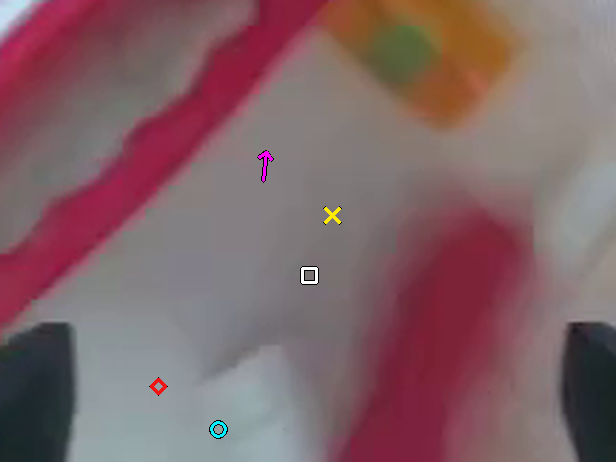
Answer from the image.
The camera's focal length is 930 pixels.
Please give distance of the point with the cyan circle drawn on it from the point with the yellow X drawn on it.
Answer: Around 3 inches.
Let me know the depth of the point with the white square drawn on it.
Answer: Around 12 inches.
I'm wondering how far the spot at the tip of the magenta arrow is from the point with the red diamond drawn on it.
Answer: Around 3 inches.
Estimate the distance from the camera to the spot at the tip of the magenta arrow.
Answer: Around 12 inches.
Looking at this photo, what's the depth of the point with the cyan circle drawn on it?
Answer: Around 12 inches.
